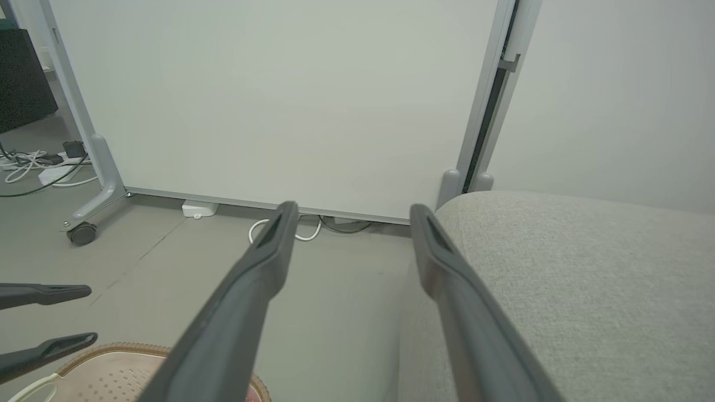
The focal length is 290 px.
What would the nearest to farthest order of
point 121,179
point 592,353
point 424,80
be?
point 592,353, point 424,80, point 121,179

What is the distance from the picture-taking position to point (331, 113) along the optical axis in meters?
0.652

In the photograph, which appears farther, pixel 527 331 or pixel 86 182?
pixel 86 182

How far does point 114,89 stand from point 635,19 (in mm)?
1124

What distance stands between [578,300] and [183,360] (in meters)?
0.278

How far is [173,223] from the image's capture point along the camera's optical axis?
33.03 inches

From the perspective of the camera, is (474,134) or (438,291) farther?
(474,134)

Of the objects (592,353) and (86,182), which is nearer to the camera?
(592,353)

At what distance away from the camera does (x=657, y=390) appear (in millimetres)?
165

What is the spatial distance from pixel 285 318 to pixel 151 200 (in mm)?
668

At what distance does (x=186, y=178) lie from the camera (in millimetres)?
805

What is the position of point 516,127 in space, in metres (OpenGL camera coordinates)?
(0.344, 0.161, -0.615)

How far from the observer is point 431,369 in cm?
25.3

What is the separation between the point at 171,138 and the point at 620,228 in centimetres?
91.7

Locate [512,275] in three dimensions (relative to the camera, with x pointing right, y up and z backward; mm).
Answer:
(142, -68, -261)

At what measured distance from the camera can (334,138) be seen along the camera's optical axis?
0.683 metres

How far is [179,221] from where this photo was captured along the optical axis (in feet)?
2.773

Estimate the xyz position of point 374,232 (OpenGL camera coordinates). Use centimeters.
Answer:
(4.8, -9.5, -85.4)

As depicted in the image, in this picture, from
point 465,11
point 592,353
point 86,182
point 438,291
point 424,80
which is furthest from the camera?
point 86,182

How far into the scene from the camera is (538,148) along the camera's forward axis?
0.632 meters

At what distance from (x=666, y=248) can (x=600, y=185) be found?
1.545ft

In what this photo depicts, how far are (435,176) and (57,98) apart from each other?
250.6 centimetres

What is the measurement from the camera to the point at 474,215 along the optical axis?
0.358 meters
